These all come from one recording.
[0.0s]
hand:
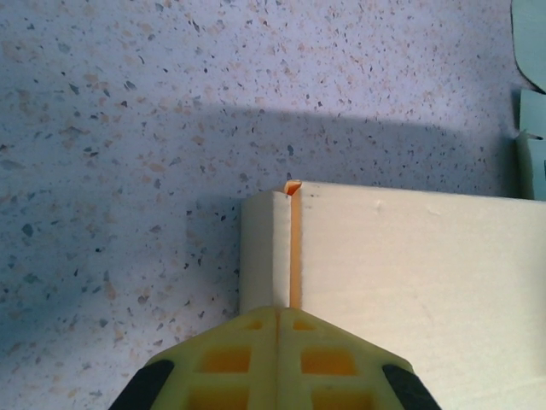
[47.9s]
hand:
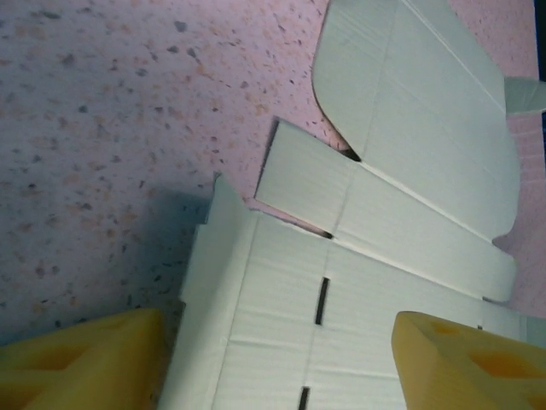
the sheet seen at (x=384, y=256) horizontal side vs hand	right
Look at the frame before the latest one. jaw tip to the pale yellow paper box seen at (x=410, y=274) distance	54 mm
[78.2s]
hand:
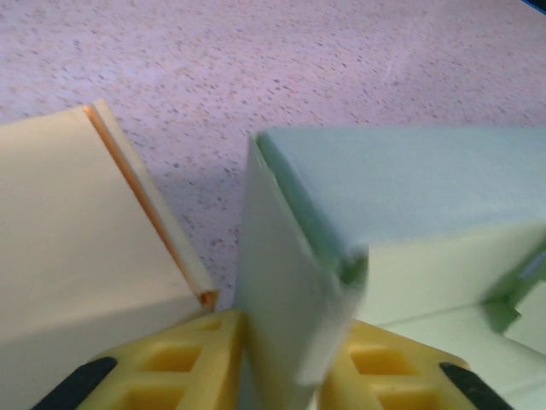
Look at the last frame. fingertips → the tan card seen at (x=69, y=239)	70 mm
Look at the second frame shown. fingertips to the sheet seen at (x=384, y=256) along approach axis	76 mm
